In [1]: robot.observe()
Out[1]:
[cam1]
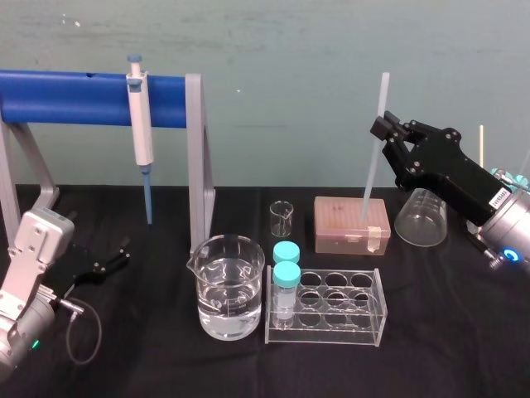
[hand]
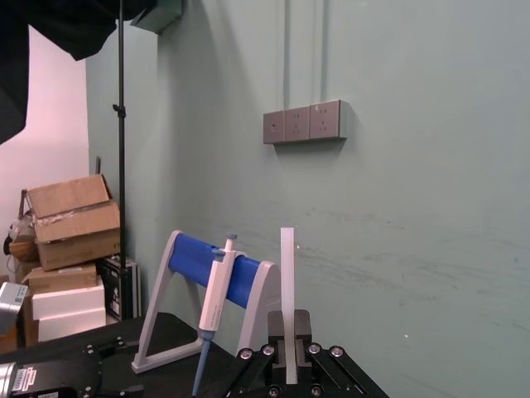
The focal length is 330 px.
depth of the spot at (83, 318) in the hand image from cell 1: 62.8 in
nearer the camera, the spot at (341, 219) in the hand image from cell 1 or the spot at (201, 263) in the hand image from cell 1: the spot at (201, 263) in the hand image from cell 1
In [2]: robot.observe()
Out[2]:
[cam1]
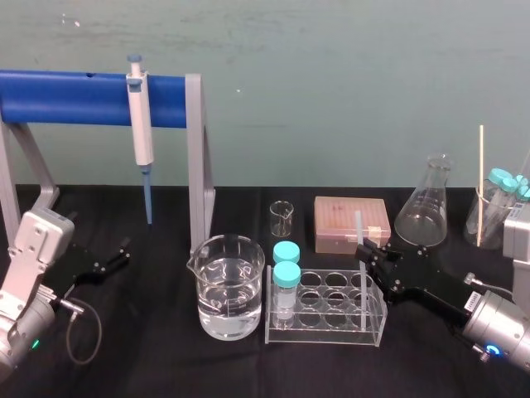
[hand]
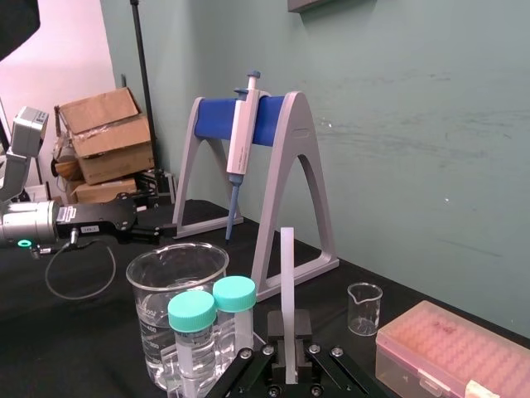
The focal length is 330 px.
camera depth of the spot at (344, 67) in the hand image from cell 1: 30.3 in
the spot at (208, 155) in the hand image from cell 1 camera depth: 47.4 in
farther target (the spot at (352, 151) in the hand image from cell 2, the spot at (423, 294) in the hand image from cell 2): the spot at (352, 151) in the hand image from cell 2
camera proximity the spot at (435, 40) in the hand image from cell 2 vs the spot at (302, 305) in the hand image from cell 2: the spot at (302, 305) in the hand image from cell 2
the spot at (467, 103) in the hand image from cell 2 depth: 23.0 in
